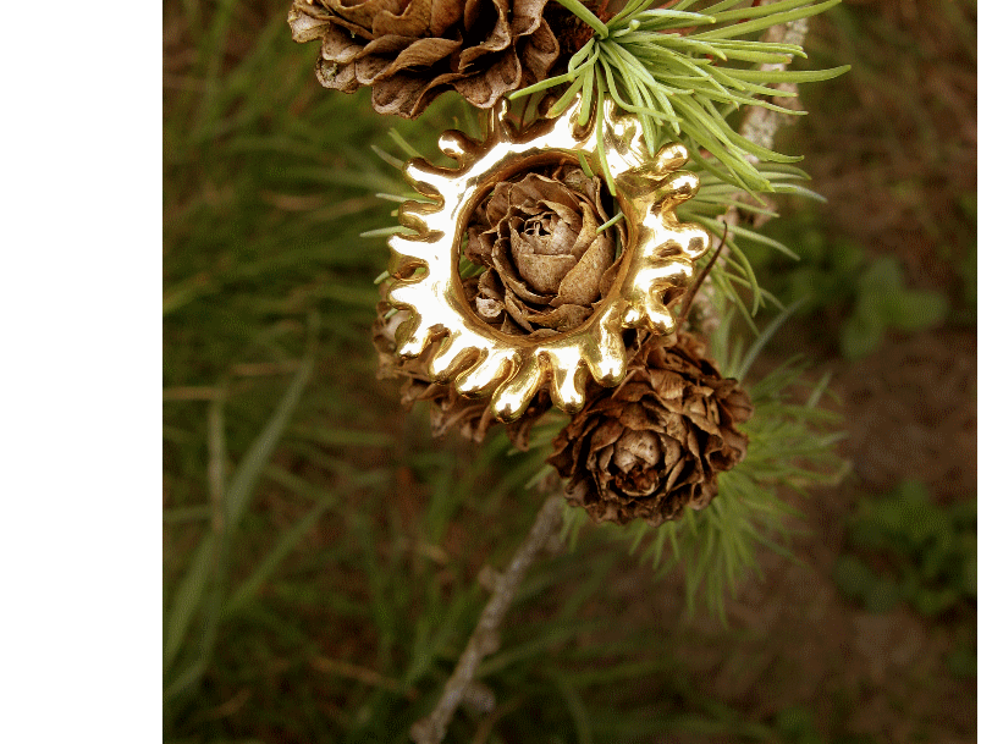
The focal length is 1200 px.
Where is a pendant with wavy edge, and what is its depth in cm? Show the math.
Location: (610, 317)
Edge pixels: (398, 353), (688, 154)
Span in pixels = √((688 − 398)² + (353 − 154)²) = 352 px
Actual span ≈ 3.4 cm
Distance from the camera = focal length × actual span / span in pixels = 1200 × 3.4 / 352 = 11.6 cm
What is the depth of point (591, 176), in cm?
11.3
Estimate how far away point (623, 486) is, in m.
0.12
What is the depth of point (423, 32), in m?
0.10
